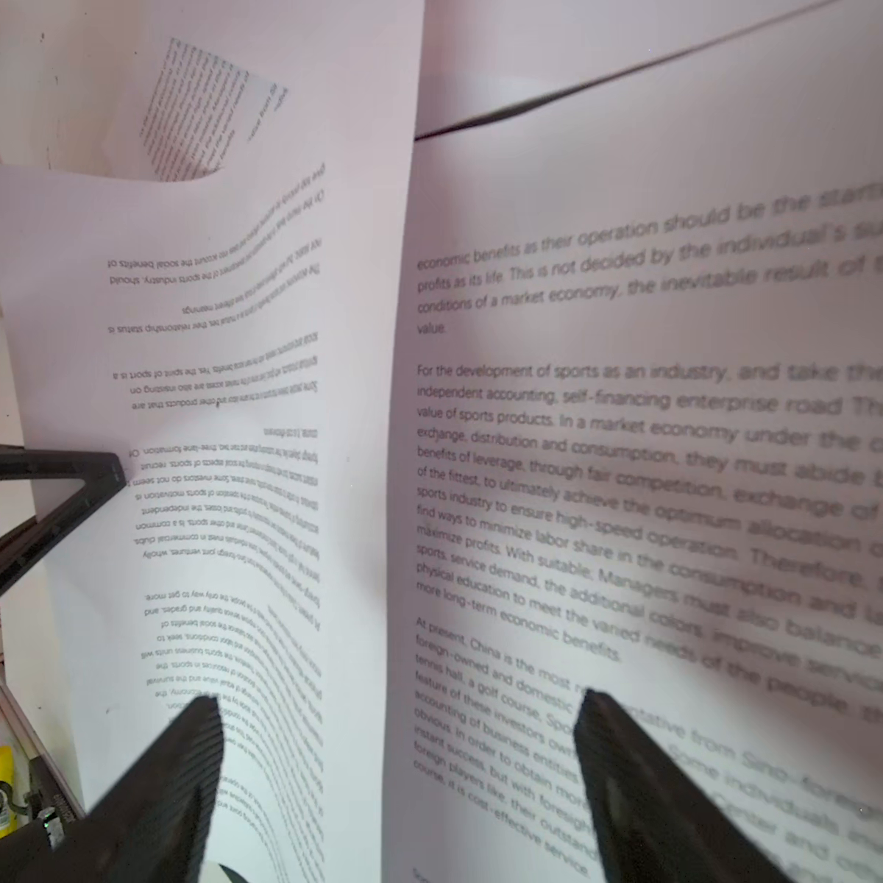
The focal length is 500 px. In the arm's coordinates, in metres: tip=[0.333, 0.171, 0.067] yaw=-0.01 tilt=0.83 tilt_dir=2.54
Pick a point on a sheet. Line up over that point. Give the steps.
Sheet: pixel (761, 443)
Going straight down, the gripper lands at: (521, 631)
Error right in the picture ≈ 0.052 m
Error up in the picture ≈ 0.050 m
Picture right, in the arm's axes = (cos(yaw), sin(yaw)) = (cos(-0.01), sin(-0.01)) = (1.000, -0.010)
Picture up, in the arm's axes = (-sin(yaw), cos(yaw)) = (0.010, 1.000)
Move = error right · picture right + error up · picture up = 0.052 · (1.000, -0.010) + 0.050 · (0.010, 1.000) = (0.052, 0.049) m
Goal = tip + move = (0.333, 0.171) + (0.052, 0.049) = (0.385, 0.220) m
Distance to move = √(0.052² + 0.049²) = 0.071 m
Lined up before moving (within 0.02 m)? 0.071 ≥ 0.02, so no
